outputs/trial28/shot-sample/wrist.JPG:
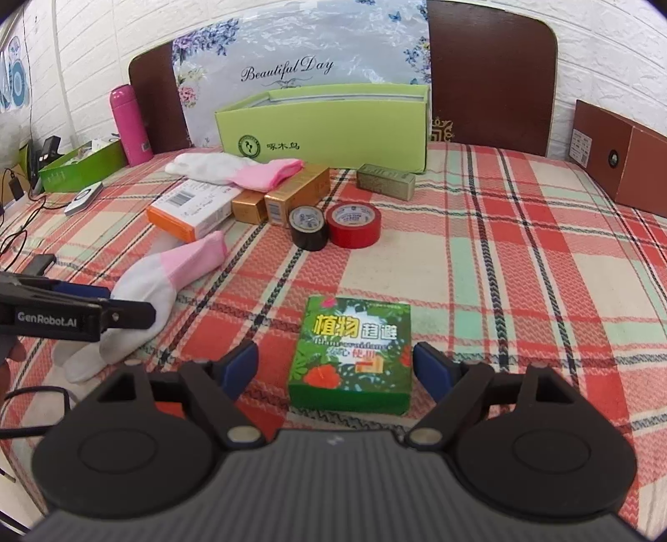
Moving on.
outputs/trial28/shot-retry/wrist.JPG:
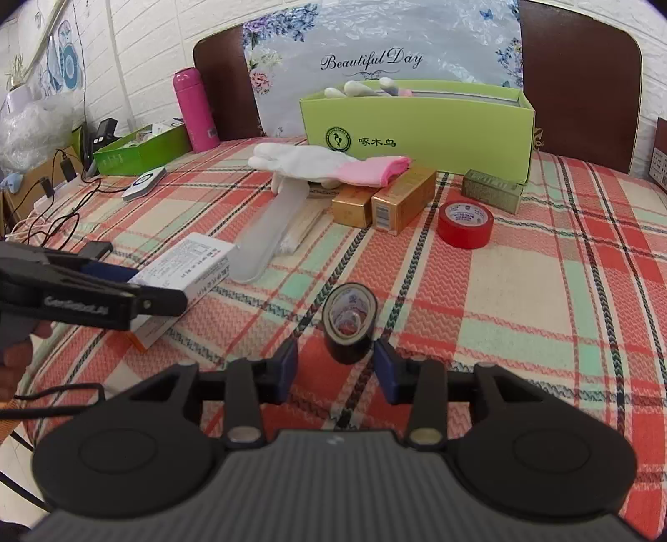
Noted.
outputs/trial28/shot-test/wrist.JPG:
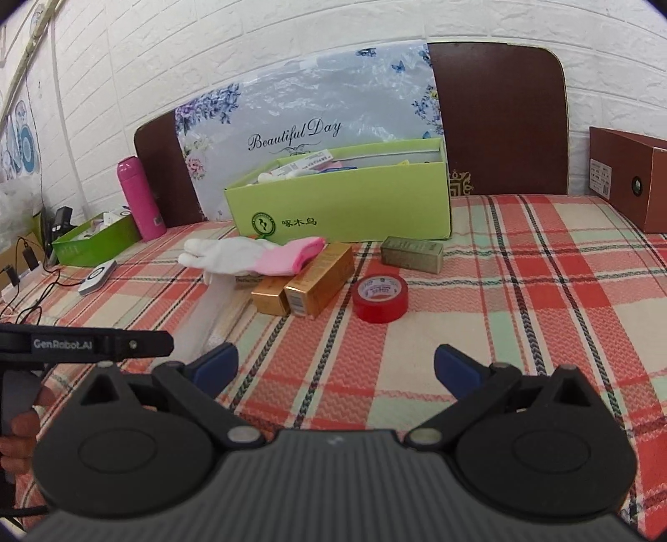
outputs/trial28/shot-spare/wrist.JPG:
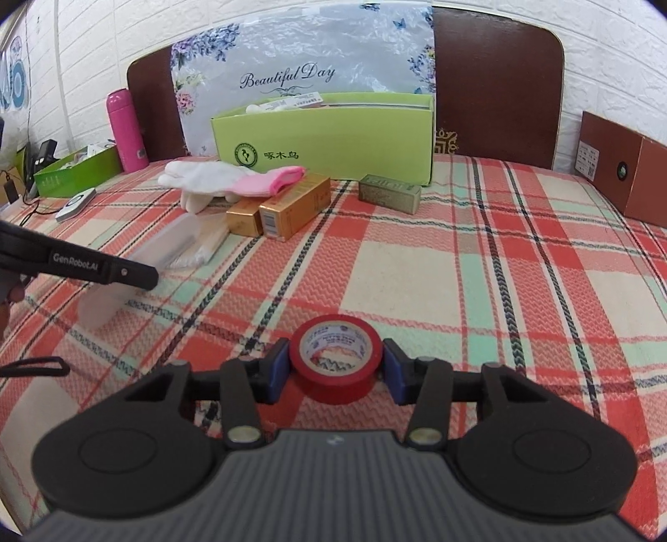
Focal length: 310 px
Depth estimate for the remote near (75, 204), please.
38.6 cm.
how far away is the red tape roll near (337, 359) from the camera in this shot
14.7 cm.
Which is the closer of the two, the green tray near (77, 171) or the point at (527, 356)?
The point at (527, 356).
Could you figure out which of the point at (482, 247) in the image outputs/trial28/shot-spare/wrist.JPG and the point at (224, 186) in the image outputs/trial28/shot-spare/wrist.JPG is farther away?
The point at (224, 186) in the image outputs/trial28/shot-spare/wrist.JPG.
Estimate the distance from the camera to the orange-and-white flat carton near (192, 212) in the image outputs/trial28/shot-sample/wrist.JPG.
26.1 cm.
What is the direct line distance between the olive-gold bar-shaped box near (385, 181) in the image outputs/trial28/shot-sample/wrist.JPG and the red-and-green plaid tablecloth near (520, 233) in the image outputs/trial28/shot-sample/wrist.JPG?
14.7 cm.
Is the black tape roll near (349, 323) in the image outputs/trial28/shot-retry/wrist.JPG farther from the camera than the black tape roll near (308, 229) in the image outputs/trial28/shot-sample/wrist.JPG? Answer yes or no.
No.
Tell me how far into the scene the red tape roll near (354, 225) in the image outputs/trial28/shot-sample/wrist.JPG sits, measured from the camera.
24.5 cm.
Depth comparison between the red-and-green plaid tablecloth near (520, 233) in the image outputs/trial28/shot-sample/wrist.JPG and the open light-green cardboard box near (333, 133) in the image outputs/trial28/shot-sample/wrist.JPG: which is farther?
The open light-green cardboard box.
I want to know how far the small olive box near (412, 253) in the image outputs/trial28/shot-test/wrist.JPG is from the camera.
29.2 cm.
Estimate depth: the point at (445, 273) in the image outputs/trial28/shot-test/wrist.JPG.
28.5 cm.
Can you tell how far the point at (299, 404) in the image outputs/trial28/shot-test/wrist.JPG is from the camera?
18.8 cm.
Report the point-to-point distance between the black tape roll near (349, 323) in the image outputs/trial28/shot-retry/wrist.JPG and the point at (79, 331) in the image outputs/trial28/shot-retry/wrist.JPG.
24.6 cm.
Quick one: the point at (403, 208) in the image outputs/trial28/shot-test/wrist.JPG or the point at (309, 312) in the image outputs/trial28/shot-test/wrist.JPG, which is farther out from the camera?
The point at (403, 208) in the image outputs/trial28/shot-test/wrist.JPG.
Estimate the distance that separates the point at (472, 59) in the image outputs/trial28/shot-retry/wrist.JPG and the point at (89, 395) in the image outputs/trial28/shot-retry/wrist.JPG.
58.2 cm.
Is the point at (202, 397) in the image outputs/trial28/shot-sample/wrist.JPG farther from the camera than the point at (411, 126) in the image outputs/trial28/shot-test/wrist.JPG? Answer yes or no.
No.
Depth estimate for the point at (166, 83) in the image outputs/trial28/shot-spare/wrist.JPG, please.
48.4 cm.
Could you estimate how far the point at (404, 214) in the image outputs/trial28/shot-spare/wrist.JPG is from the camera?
29.6 cm.
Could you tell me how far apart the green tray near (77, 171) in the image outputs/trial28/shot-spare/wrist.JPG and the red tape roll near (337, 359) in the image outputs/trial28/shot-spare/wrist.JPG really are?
67.1 cm.
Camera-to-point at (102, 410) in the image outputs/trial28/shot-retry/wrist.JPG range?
5.2 cm.
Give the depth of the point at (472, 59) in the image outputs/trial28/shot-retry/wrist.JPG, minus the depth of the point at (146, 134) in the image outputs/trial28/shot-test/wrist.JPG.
-21.2 cm.
